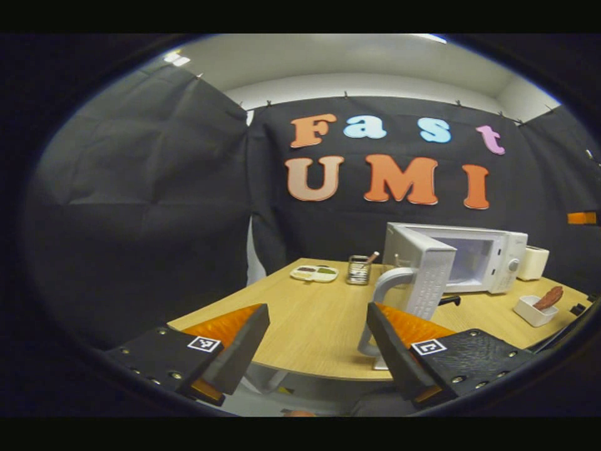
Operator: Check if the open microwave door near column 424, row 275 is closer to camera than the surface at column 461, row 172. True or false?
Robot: true
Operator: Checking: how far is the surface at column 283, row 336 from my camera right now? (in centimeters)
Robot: 33.8 cm
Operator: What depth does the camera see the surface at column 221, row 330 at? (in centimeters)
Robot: 10.1 cm
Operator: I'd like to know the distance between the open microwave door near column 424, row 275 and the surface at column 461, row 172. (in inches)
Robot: 37.9 in
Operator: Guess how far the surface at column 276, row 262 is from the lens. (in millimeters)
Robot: 1244 mm
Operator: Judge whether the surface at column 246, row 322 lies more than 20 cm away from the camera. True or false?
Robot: false
